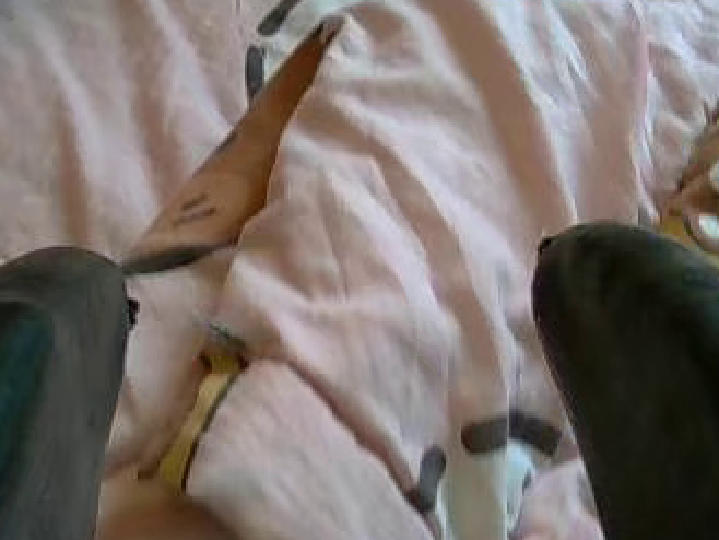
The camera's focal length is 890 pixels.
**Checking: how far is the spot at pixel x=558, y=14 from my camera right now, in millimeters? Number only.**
363

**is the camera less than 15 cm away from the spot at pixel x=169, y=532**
No.

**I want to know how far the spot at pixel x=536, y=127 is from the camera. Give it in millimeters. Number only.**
323

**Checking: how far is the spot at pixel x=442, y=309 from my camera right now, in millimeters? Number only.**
277

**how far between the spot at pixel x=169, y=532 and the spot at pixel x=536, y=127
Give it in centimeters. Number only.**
19.0

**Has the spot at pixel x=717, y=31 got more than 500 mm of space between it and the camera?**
No.

